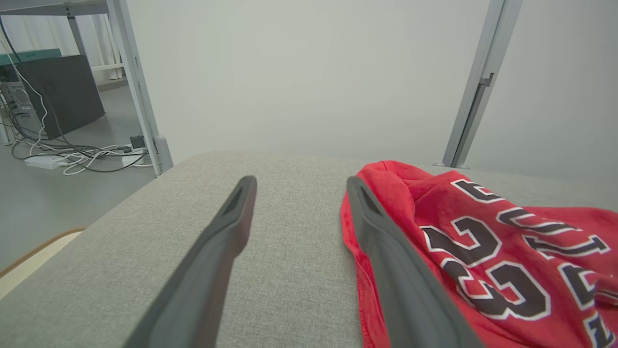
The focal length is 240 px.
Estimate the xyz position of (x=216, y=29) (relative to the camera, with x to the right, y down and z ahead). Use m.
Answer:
(-0.256, -0.388, 0.648)

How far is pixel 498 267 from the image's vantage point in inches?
7.32

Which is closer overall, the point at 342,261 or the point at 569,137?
the point at 342,261

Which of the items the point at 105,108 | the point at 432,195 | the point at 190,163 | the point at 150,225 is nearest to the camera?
the point at 432,195

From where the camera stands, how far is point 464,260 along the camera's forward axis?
199 mm

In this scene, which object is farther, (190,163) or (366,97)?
(366,97)

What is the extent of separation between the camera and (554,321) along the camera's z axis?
15.0 centimetres

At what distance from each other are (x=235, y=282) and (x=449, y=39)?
2.224 feet

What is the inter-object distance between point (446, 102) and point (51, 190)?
1.593 m

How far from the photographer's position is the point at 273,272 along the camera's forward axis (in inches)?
8.77

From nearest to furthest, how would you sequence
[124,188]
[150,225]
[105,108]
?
[150,225], [124,188], [105,108]

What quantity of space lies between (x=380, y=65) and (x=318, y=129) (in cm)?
24.6

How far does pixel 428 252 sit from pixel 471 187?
6.6 cm

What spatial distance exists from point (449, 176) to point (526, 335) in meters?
0.126

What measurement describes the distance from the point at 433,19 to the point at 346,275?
0.618m

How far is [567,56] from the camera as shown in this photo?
0.525 meters

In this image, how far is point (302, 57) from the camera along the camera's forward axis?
2.103ft

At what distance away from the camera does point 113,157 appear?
1235 mm

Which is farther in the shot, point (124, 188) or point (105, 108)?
point (105, 108)

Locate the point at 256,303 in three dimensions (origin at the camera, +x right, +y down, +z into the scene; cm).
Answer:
(-4.4, 11.4, 19.8)

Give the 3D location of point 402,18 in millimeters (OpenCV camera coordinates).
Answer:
(226, -362, 557)

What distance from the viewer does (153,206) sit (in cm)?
32.2

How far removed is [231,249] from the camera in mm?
75
